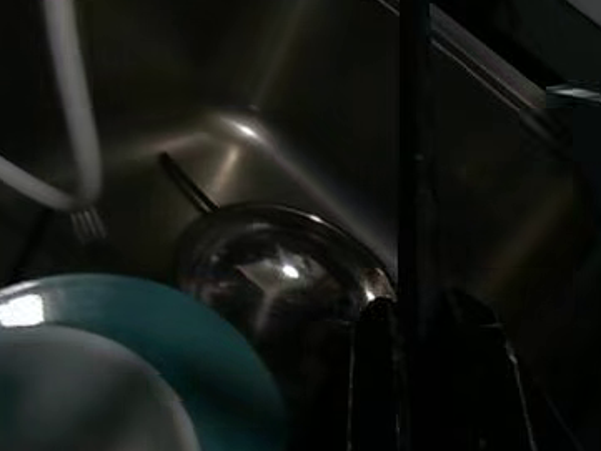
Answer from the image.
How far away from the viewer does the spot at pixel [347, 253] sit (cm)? 49.9 centimeters
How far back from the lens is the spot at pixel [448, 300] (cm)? 9.5 centimeters
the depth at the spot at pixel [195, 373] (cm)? 37.7 centimeters
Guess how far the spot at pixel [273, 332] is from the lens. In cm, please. 46.9 centimeters
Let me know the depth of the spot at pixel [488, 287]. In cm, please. 55.5 centimeters
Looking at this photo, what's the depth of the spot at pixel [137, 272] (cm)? 49.2 centimeters
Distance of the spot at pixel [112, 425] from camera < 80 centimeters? yes
